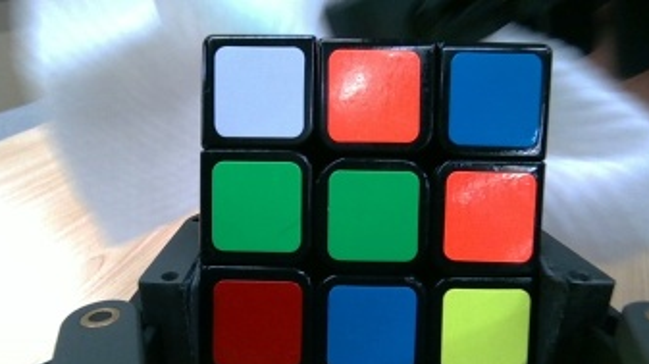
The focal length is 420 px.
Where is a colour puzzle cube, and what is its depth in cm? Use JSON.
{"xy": [374, 139], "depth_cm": 7.6}
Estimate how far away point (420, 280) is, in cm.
7.9
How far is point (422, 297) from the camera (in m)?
0.078
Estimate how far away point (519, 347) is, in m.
0.080
